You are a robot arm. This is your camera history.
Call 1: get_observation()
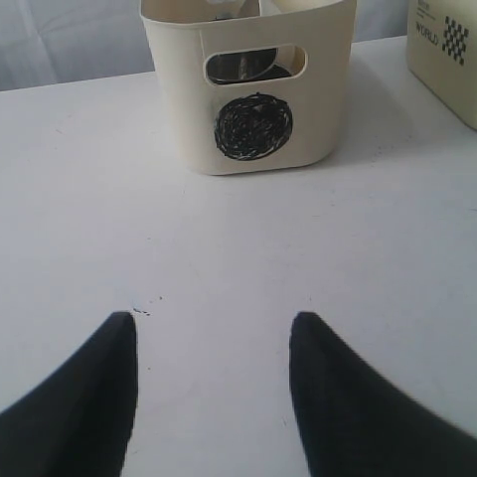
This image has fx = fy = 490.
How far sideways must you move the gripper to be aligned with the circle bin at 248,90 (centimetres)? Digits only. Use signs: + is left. -2.9
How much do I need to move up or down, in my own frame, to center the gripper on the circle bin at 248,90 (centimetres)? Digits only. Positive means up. 3.2
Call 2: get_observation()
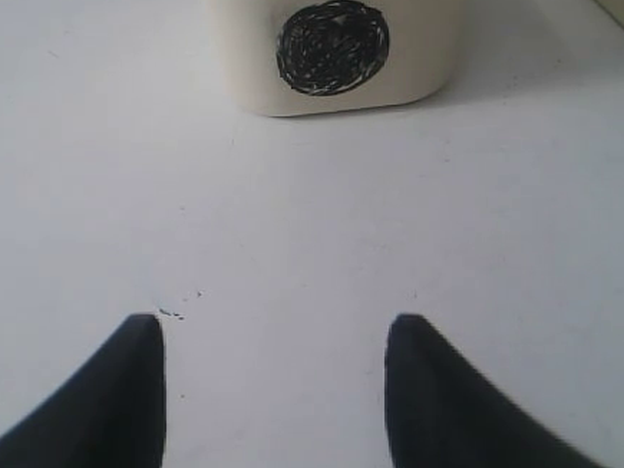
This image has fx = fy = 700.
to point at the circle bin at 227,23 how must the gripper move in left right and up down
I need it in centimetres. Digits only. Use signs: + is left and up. [2.3, 1.5]
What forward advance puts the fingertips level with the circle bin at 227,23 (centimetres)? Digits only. 28.9
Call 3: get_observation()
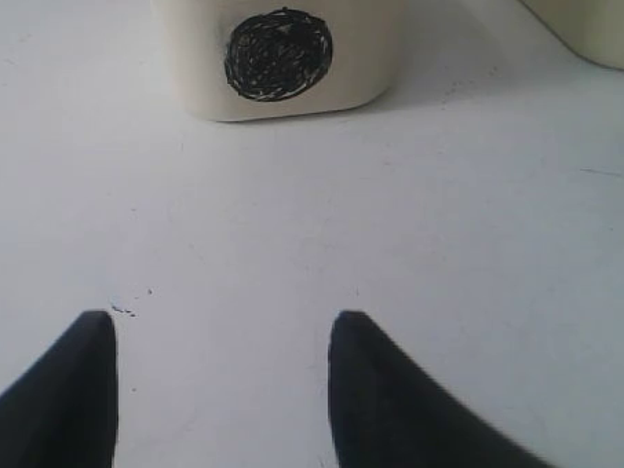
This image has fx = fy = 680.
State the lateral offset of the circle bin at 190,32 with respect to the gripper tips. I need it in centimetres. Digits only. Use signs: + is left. 1.5
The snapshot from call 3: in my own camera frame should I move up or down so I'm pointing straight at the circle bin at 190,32 up
